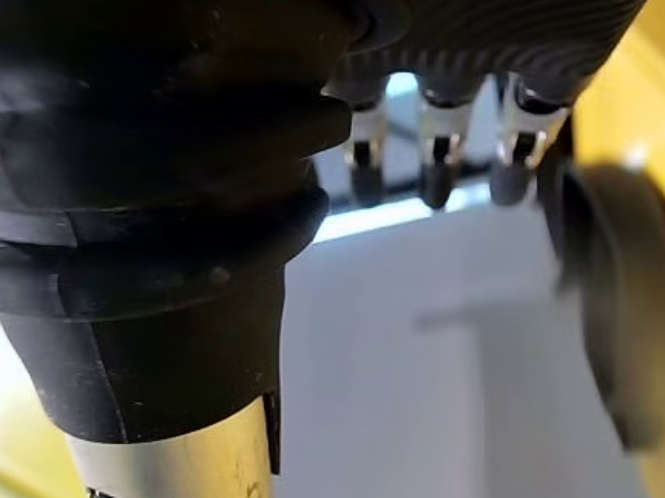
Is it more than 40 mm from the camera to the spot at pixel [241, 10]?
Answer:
Yes.
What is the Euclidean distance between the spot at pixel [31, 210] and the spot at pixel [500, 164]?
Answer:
It comes to 158 mm.
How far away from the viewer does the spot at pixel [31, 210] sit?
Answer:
Estimated at 56 mm.
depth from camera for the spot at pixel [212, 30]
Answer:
Somewhere near 51 mm.
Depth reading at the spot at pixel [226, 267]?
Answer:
62 mm, roughly.
